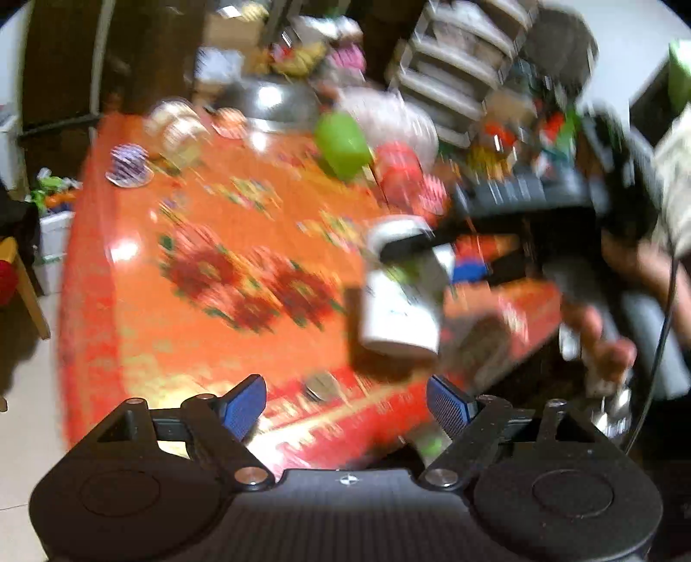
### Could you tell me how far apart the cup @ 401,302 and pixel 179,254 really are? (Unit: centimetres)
17.8 cm

